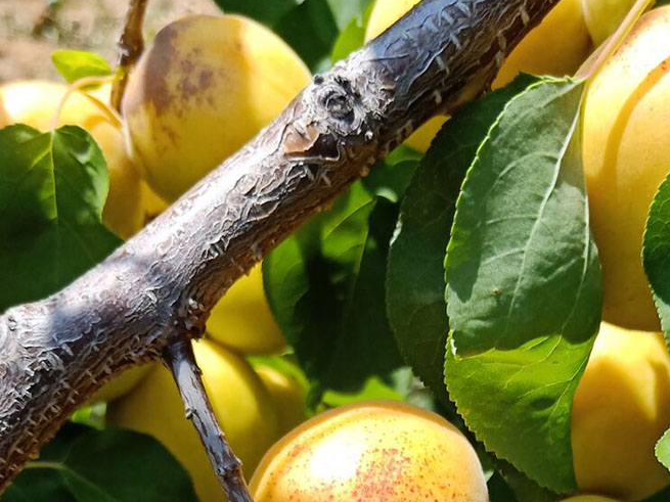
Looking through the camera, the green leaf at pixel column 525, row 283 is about 0.34m away.
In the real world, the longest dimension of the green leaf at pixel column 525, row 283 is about 0.07m.
